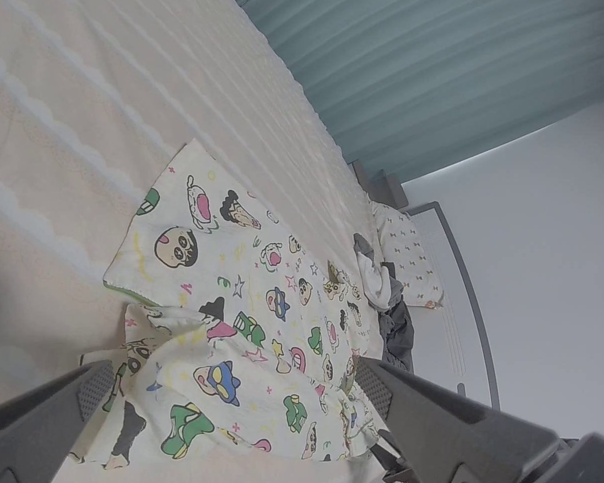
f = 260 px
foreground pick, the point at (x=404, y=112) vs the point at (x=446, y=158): the point at (x=404, y=112)
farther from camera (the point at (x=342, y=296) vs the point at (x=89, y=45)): the point at (x=342, y=296)
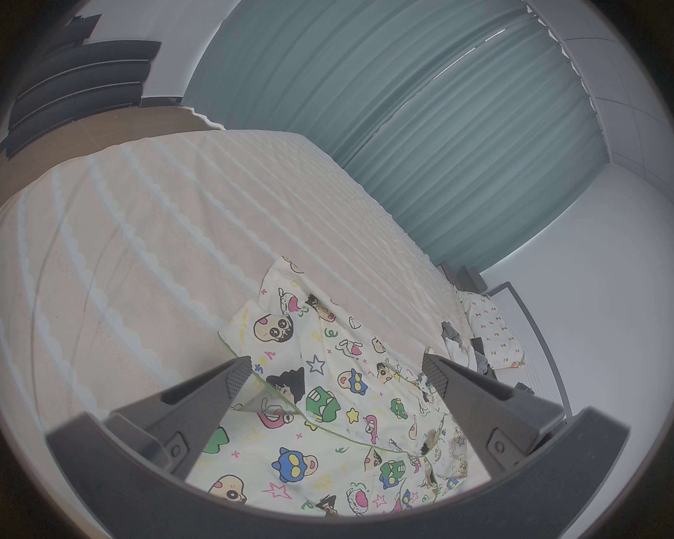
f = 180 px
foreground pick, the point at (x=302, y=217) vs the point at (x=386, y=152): the point at (x=302, y=217)
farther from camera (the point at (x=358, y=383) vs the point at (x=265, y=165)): the point at (x=265, y=165)
